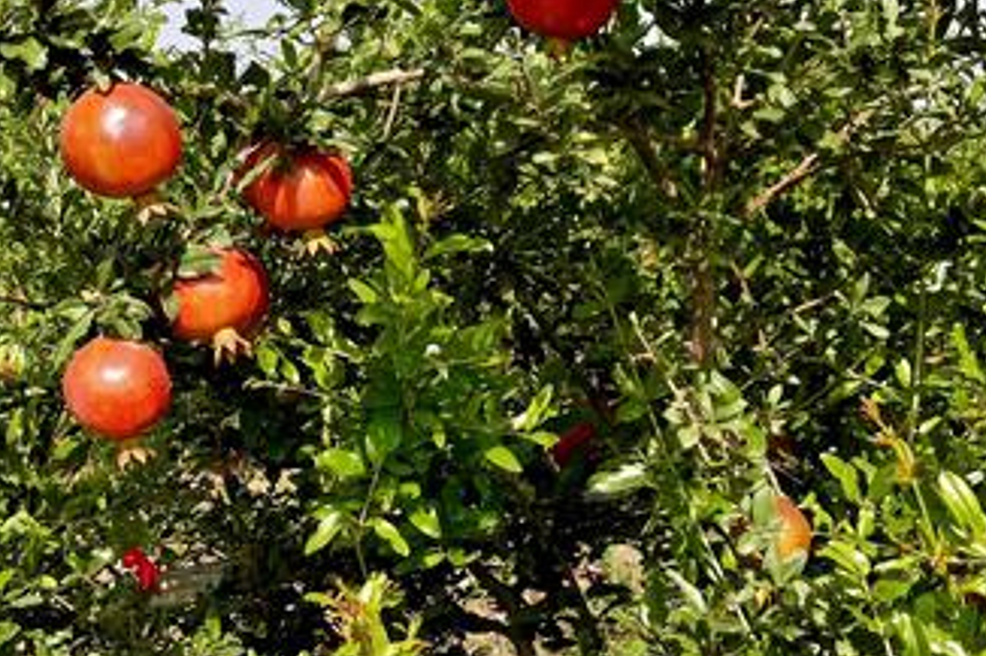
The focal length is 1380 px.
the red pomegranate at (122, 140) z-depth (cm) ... 99.1
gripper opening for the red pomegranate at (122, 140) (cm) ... 8.5
